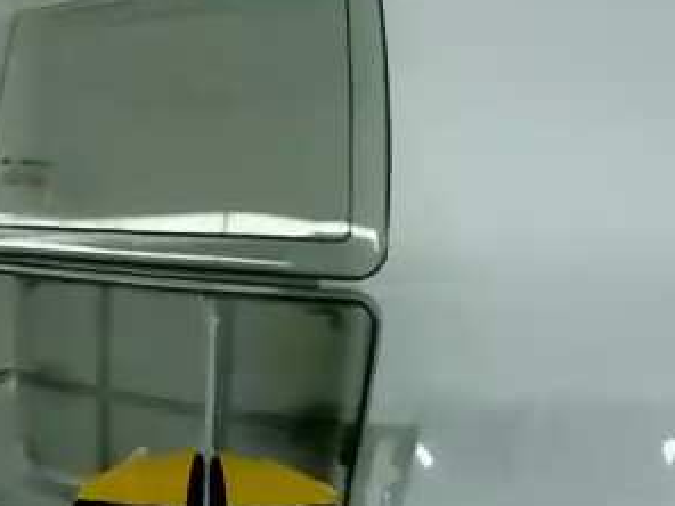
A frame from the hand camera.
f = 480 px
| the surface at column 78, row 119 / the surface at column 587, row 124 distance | 201 millimeters |
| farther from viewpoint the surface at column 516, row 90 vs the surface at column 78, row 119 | The surface at column 516, row 90 |
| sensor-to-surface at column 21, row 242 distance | 148 millimeters |
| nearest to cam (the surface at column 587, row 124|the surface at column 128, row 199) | The surface at column 128, row 199 |
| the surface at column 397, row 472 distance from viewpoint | 186 millimeters |
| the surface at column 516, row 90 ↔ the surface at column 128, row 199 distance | 154 millimeters |
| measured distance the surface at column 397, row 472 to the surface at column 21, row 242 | 174 millimeters |
